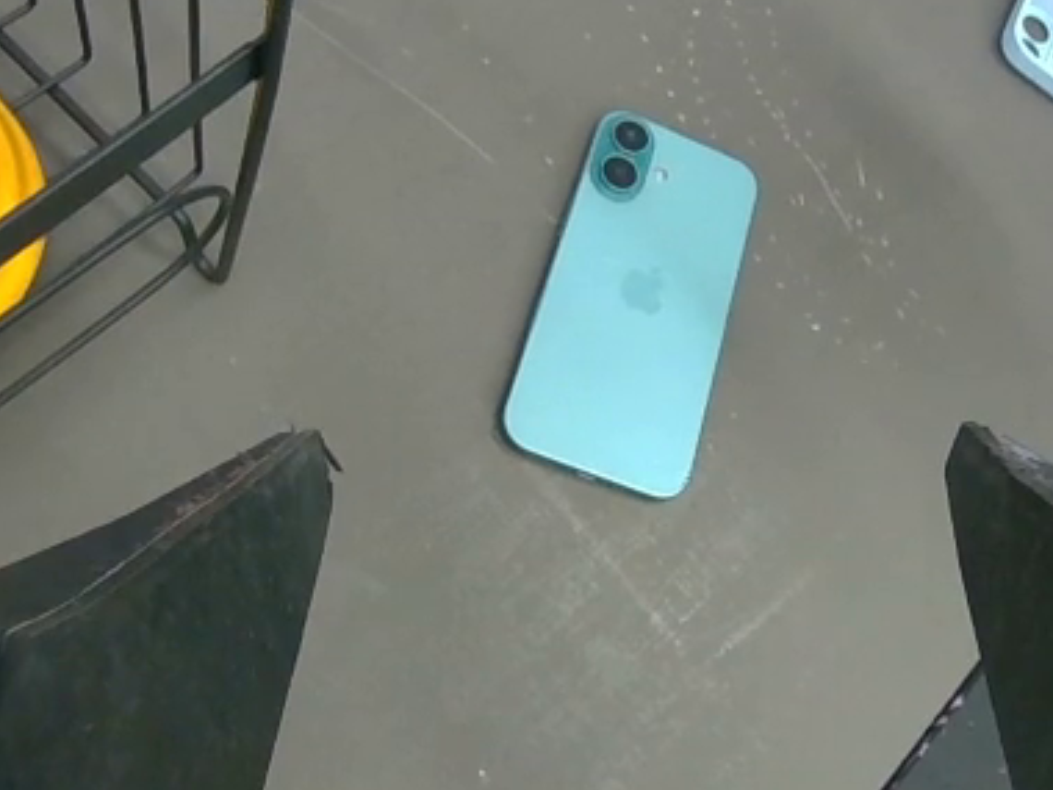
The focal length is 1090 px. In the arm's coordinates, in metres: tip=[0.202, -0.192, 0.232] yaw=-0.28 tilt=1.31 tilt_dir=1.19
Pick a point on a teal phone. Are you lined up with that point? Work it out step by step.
Teal phone: pixel (616, 372)
Where the gripper would land if it went straight down: (412, 650)
Gap right in the image ≈ 0.064 m
Gap up in the image ≈ 0.099 m
Image right, in the arm's axes = (cos(yaw), sin(yaw)) = (cos(-0.28), sin(-0.28)) = (0.961, -0.276)
Image up, in the arm's axes = (-sin(yaw), cos(yaw)) = (0.276, 0.961)
Move = gap right · image right + gap up · image up = 0.064 · (0.961, -0.276) + 0.099 · (0.276, 0.961) = (0.089, 0.077) m
New position = tip + move = (0.202, -0.192) + (0.089, 0.077) = (0.291, -0.115) m
Distance to move = √(0.089² + 0.077²) = 0.118 m
Lined up (within 0.02 m)? 0.118 ≥ 0.02, so no
